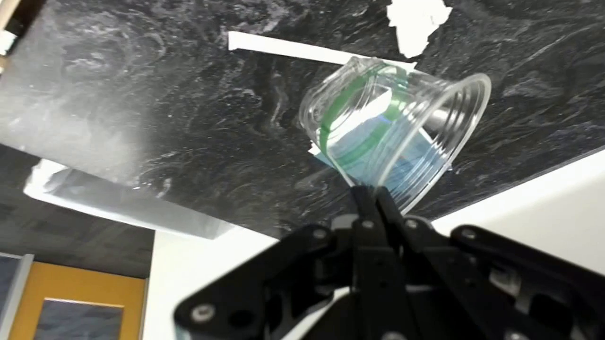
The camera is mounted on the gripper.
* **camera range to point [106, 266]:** 2310 mm
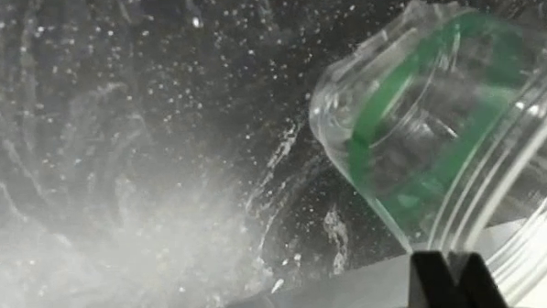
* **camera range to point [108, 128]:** 274 mm
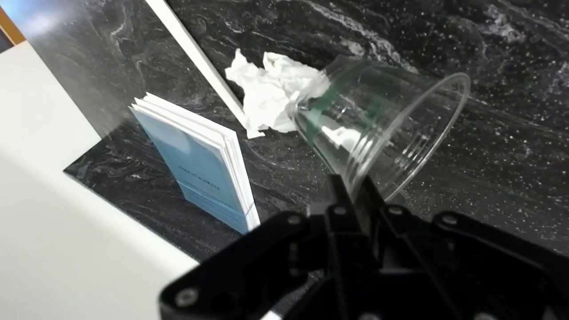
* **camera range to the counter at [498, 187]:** 224 mm
